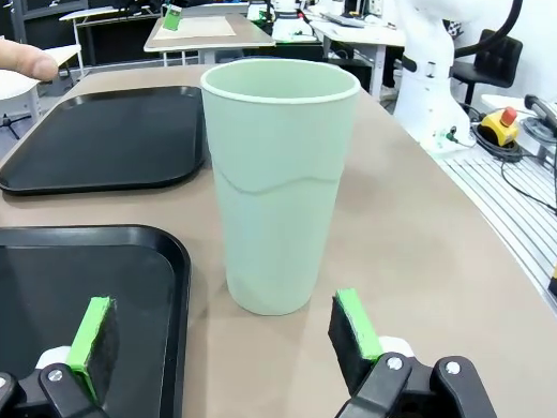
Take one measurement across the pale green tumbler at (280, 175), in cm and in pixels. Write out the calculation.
Physical span ≈ 17.1 cm
Edge pixels: (280, 59), (280, 314)
Span in the image = 314 - 59 = 255 px
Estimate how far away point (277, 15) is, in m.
1.713
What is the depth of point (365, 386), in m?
0.083
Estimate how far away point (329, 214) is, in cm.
22.9
